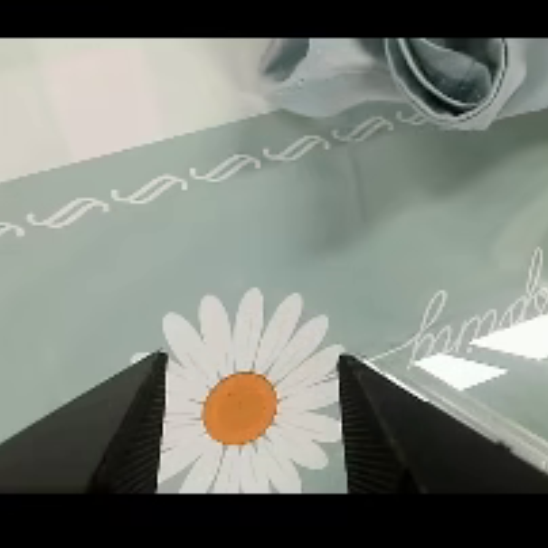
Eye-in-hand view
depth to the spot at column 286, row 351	12.0in
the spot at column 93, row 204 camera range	10.3in
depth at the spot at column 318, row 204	11.7in
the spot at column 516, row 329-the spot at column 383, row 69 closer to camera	The spot at column 383, row 69
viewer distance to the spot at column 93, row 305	10.6in
